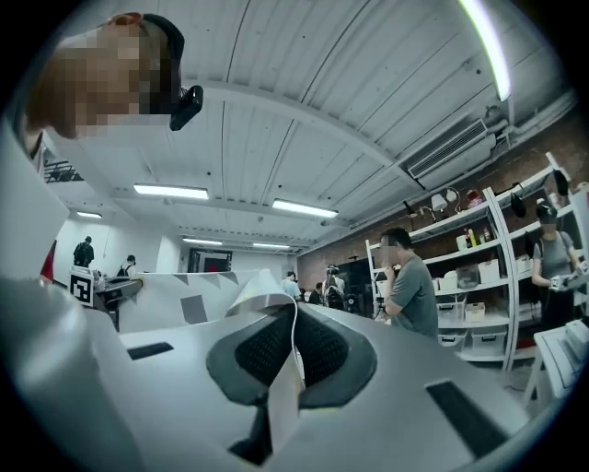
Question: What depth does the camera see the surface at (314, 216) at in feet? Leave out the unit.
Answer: 10.5

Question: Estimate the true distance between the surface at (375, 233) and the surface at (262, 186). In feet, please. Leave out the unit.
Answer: 8.4

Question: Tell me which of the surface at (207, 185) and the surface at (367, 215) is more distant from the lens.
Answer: surface at (367, 215)

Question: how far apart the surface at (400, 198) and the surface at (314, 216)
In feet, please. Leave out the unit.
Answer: 6.5

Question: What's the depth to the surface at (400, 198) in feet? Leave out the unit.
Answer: 8.2

